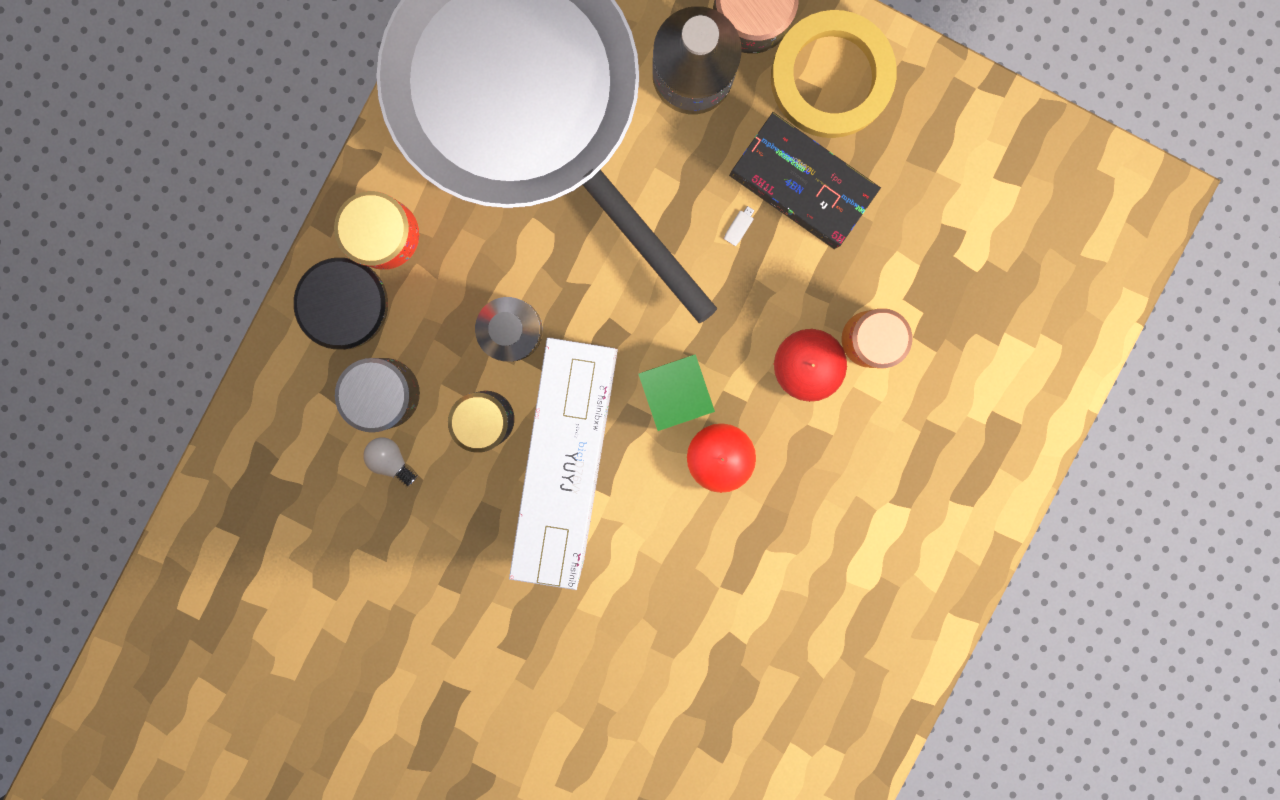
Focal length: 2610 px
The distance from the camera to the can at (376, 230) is 2.31m.
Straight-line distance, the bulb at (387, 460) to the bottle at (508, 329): 0.19m.
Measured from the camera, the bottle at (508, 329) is 2.31m away.
